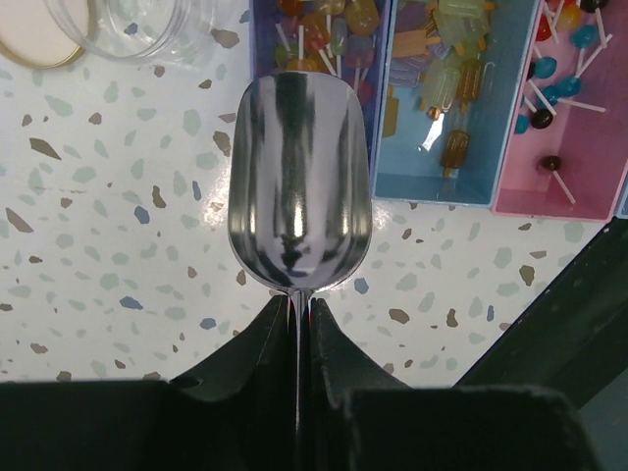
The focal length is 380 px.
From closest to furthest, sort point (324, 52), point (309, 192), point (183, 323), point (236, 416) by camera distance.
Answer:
point (236, 416), point (309, 192), point (324, 52), point (183, 323)

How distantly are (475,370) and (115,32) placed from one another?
0.411m

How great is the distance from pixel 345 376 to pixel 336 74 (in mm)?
230

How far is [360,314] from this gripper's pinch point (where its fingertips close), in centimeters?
20.7

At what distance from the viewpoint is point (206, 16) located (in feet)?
0.875

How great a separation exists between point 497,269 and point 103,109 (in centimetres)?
34.4

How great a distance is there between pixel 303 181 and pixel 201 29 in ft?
0.638

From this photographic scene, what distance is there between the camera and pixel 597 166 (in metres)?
0.244

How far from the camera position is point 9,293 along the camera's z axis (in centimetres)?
35.5

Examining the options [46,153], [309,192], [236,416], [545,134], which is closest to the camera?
[236,416]

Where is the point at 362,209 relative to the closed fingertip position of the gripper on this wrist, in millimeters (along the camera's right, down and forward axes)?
(25, -36, 8)

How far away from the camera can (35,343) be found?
1.226ft

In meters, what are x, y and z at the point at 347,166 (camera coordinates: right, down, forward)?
(0.011, -0.029, 0.154)

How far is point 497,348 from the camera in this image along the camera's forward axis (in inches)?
13.73

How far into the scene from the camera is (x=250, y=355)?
86mm

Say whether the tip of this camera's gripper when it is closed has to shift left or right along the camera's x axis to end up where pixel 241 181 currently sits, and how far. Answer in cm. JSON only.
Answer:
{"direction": "left", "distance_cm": 2.2}

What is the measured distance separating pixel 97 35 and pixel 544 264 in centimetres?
39.2

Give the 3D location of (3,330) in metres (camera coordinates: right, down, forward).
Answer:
(-0.309, 0.089, 0.369)

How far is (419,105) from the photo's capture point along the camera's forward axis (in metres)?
0.274

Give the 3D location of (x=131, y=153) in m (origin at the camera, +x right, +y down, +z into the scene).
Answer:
(-0.151, -0.068, 0.304)

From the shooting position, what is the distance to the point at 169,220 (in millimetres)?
322

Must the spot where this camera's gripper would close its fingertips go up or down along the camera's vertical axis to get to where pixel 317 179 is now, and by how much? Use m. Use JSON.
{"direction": "up", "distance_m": 0.047}

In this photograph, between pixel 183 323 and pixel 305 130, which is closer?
pixel 305 130

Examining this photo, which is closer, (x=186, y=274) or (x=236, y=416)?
(x=236, y=416)

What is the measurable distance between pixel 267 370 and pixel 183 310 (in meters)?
0.290

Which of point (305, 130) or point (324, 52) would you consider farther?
point (324, 52)

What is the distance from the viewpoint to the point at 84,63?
282 millimetres
